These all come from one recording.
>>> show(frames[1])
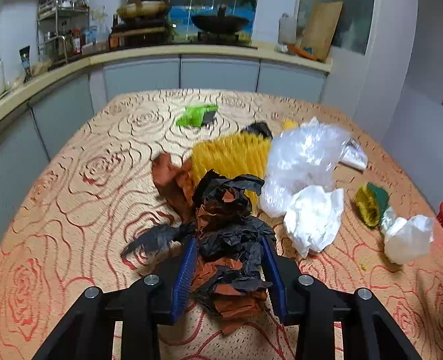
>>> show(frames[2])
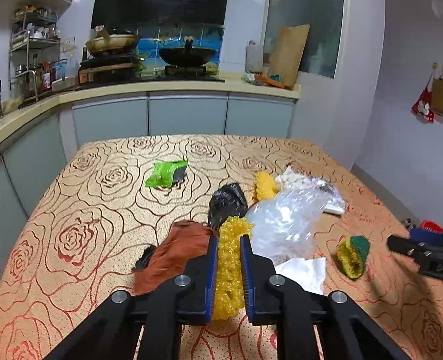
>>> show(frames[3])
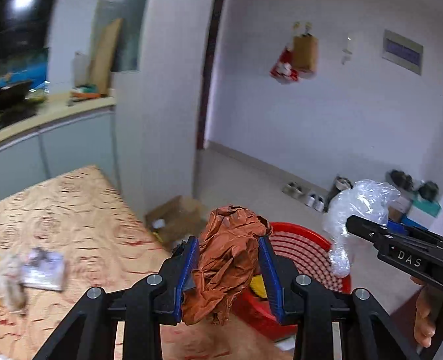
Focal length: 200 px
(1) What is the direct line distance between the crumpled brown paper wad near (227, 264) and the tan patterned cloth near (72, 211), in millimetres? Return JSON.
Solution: {"result_mm": 335}
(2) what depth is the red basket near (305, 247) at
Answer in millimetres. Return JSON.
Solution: {"result_mm": 350}
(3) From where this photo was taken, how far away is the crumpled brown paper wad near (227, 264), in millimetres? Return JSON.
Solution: {"result_mm": 114}
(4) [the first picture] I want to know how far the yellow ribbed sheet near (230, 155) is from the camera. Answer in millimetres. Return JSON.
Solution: {"result_mm": 127}
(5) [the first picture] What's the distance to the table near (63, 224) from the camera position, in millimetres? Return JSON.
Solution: {"result_mm": 158}
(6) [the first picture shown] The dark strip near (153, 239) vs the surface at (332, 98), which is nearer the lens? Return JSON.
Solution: {"result": "dark strip near (153, 239)"}
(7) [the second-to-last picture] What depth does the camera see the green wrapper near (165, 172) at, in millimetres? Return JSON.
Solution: {"result_mm": 303}
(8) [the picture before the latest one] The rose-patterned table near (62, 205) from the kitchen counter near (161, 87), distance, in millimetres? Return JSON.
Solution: {"result_mm": 690}
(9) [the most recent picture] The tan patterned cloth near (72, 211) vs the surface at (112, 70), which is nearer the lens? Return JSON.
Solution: {"result": "tan patterned cloth near (72, 211)"}
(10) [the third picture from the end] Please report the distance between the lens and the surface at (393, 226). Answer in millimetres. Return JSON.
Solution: {"result_mm": 148}
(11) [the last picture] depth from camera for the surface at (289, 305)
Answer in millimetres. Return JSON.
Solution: {"result_mm": 60}
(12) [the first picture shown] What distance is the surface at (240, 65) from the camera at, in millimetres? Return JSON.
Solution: {"result_mm": 821}
